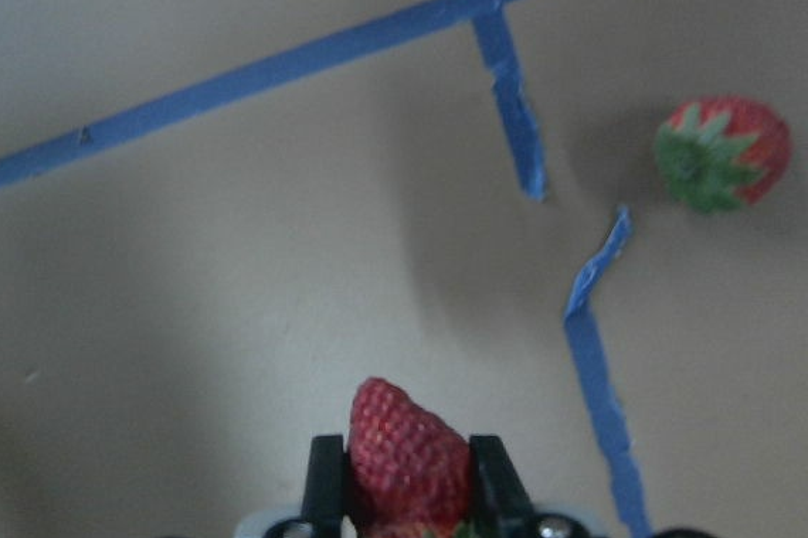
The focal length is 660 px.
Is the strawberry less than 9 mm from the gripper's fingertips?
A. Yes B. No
B.
